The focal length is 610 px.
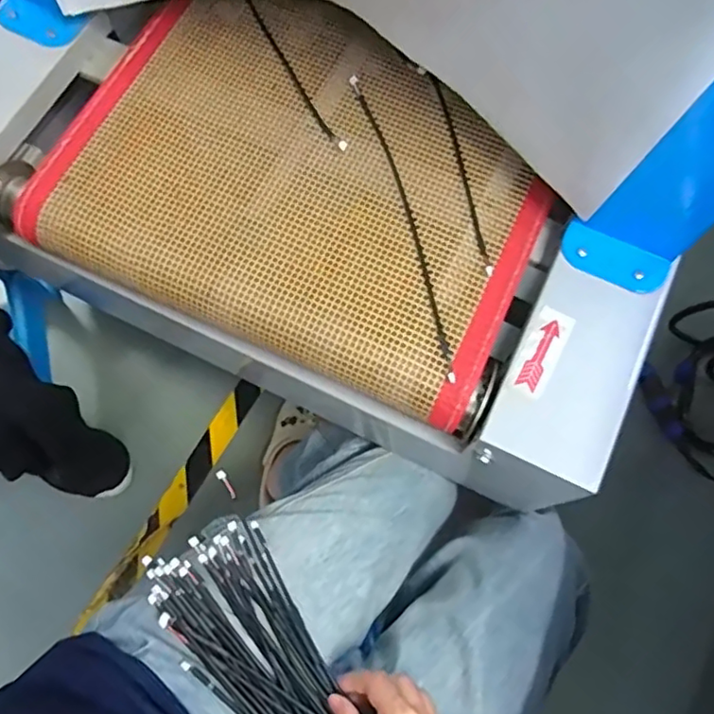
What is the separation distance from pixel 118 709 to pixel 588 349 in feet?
1.35

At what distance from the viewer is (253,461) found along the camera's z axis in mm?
998

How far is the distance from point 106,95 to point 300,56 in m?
0.17

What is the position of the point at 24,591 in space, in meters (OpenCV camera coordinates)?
(-0.580, 0.408, 1.054)

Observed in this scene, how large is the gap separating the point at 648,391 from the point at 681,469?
0.14 meters

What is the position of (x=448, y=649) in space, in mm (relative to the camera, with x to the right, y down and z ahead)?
(73, 232, 486)

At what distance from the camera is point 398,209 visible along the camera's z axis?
49.3 cm

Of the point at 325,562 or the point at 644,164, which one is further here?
the point at 325,562

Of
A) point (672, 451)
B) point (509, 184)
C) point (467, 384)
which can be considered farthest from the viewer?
point (672, 451)

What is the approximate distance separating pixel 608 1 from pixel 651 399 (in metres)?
0.83

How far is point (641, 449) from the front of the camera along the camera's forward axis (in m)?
1.03

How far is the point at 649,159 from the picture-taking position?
1.254 feet

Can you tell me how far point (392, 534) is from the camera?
1.776ft

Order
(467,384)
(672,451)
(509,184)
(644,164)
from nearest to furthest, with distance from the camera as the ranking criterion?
(644,164)
(467,384)
(509,184)
(672,451)

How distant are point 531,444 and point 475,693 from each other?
0.647 feet

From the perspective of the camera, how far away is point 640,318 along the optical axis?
451 mm

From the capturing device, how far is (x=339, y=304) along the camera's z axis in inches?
18.91

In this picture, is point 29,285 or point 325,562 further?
point 29,285

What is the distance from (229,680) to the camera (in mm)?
428

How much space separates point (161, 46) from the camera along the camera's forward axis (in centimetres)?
53.6

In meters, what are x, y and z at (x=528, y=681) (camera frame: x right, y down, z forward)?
(0.133, 0.251, 0.475)

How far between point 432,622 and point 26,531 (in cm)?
83.6

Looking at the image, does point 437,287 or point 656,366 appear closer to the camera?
point 437,287
